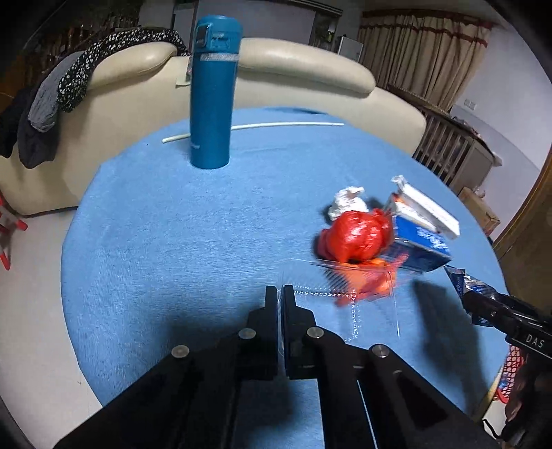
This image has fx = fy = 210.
- point [383, 190] / point [329, 307] distance (centimeters): 27.3
- point [407, 254] / point [167, 256] distance (centimeters): 24.5
- point [163, 124] / point [299, 349] distance (centimeters): 75.2
- point [407, 254] camera range (centimeters): 19.3
- point [383, 190] camera range (centimeters): 35.0
- point [329, 307] or point [163, 124] nearer camera: point [329, 307]
- point [167, 256] depth value (centimeters): 18.6
